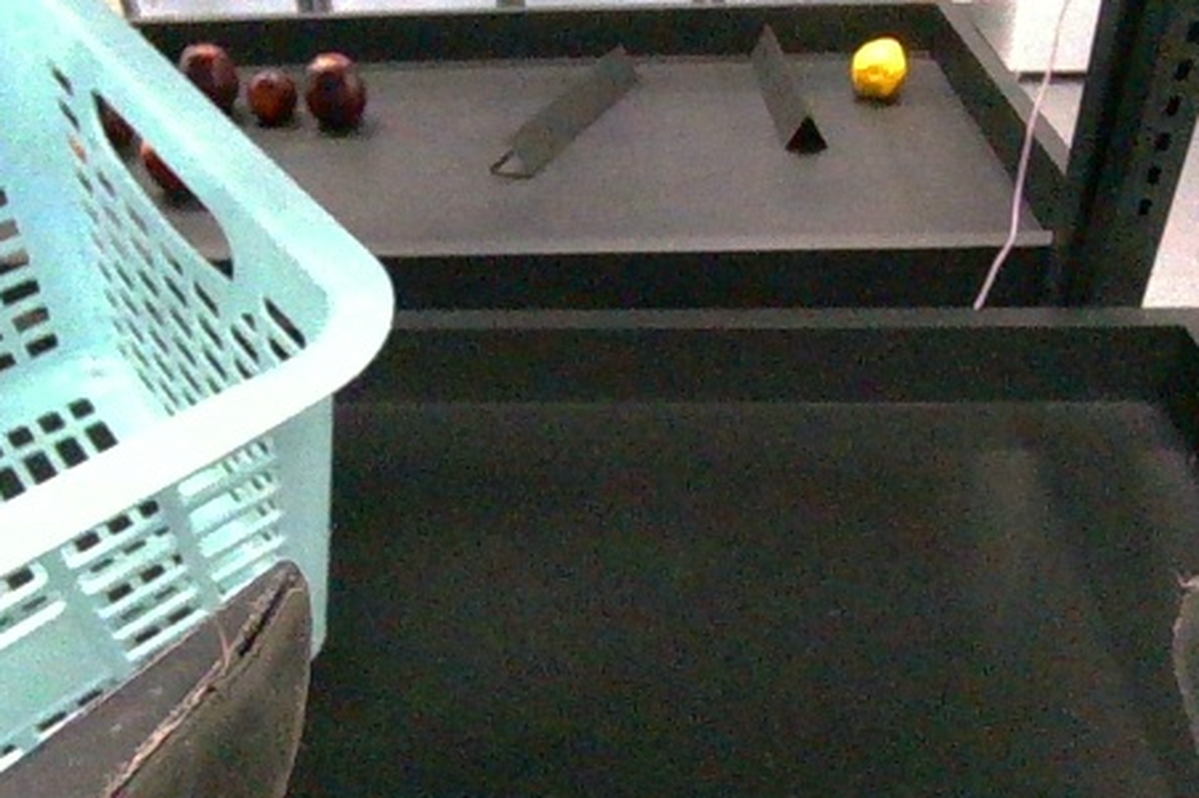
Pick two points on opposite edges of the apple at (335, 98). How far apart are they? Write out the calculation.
Physical size ≈ 8.7 cm
Edges: (335, 54), (335, 131)
Size in the image = 131 - 54 = 77 px
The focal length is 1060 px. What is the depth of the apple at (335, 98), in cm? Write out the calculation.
Depth = focal length × physical size / size in the image = 1060 × 8.7 / 77 = 119.8 cm
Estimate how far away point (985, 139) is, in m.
1.19
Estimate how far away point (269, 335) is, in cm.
34.5
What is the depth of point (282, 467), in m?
0.32
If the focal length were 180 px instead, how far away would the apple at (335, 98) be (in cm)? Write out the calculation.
Depth = focal length × physical size / size in the image = 180 × 8.7 / 77 = 20.3 cm
